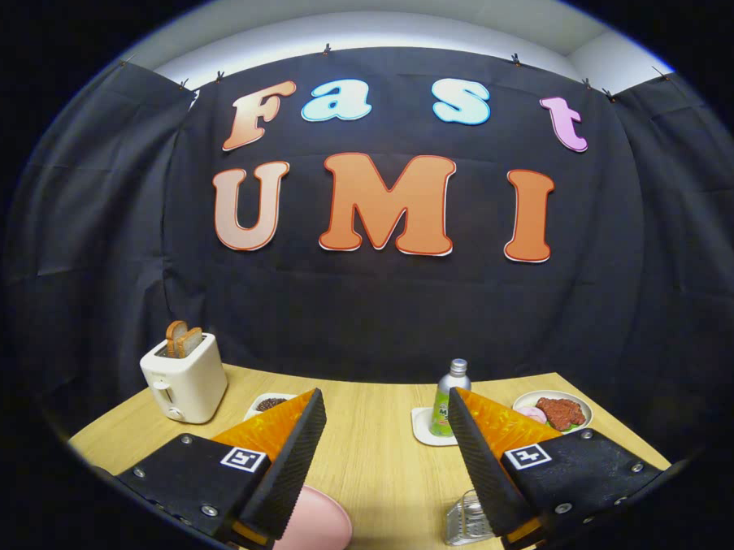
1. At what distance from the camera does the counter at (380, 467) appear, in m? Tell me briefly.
The z-distance from the camera to the counter at (380, 467) is 0.336m.
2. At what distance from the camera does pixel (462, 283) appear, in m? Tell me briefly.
The z-distance from the camera to pixel (462, 283) is 0.674m.
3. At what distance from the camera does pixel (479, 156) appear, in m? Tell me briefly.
The z-distance from the camera to pixel (479, 156) is 0.616m.
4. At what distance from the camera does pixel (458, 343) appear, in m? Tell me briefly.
The z-distance from the camera to pixel (458, 343) is 0.699m.
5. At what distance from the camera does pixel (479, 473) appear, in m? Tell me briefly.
The z-distance from the camera to pixel (479, 473) is 0.066m.
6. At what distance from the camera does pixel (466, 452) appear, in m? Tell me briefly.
The z-distance from the camera to pixel (466, 452) is 0.088m.
